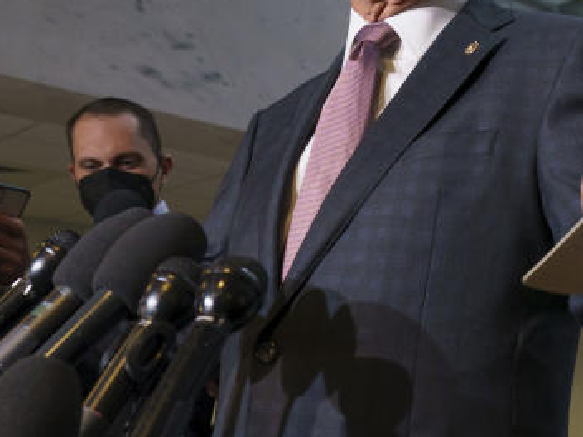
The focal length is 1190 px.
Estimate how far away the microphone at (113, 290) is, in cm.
79.6
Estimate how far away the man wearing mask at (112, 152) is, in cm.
278.3
